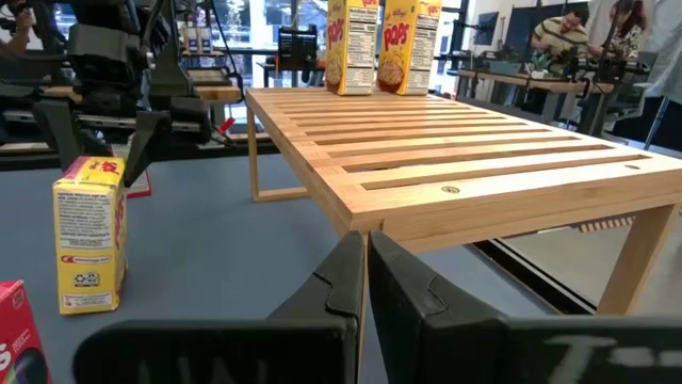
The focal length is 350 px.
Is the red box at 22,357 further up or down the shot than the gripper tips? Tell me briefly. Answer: The red box at 22,357 is further down in the shot.
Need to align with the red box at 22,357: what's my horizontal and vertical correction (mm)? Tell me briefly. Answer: Translate 177 mm left and 91 mm down.
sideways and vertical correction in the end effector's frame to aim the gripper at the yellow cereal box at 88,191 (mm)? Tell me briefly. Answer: Move the gripper 206 mm left and 40 mm down.
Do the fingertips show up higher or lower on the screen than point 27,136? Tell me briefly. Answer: In the photo, the fingertips appear lower than point 27,136.
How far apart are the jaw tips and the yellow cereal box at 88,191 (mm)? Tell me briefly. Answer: Something like 260 mm.
